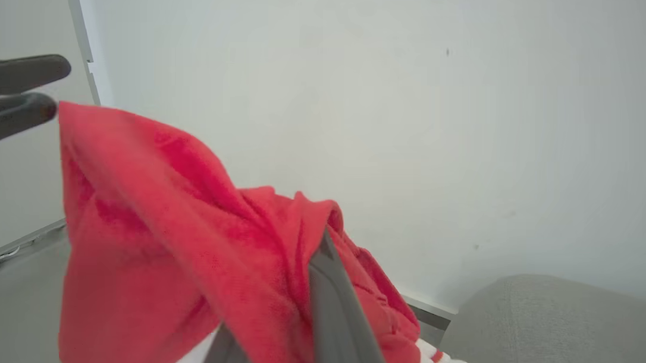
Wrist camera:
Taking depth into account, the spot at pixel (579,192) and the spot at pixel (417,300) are 38.5 centimetres apart.
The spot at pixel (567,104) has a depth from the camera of 44.3 centimetres.
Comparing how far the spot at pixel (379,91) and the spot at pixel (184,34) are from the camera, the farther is the spot at pixel (184,34).
